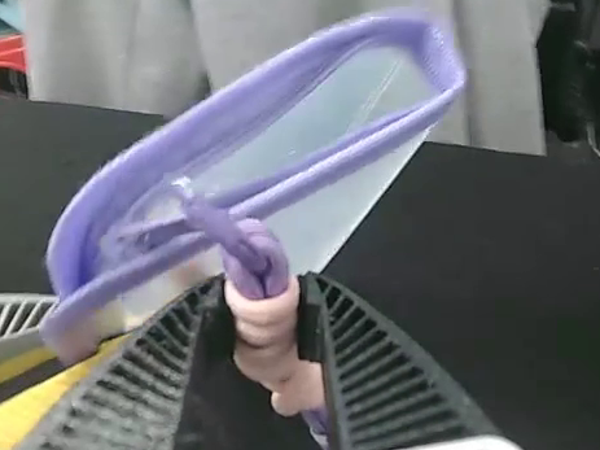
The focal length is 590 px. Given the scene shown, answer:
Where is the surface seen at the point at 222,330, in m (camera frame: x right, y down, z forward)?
(-0.016, 0.022, 0.123)

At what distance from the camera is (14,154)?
0.48 m

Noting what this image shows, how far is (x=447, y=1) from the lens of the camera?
1.718 ft

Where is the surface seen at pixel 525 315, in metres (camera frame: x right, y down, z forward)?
(0.114, 0.046, 0.303)

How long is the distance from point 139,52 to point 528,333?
0.46m

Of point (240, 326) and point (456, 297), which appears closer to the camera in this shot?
point (240, 326)

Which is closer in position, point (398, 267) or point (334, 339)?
point (334, 339)

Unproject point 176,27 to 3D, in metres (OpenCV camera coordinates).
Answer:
(-0.125, -0.199, 0.584)

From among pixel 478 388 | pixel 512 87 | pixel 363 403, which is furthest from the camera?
pixel 512 87

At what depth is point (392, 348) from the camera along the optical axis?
0.354 ft

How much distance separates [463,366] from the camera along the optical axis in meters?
0.29

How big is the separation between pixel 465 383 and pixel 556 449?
45 millimetres

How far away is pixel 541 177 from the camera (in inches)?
14.71

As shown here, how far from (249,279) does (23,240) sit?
12.86 inches

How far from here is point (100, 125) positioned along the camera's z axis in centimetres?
49.6

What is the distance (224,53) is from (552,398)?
43.6cm

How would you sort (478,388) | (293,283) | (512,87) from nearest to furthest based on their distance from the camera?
1. (293,283)
2. (478,388)
3. (512,87)

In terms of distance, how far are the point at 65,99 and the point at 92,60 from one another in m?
0.05

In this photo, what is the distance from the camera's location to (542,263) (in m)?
0.32

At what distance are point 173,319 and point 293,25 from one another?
1.588ft

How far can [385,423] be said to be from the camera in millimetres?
90

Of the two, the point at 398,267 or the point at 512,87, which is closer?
the point at 398,267

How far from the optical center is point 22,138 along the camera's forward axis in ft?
1.63
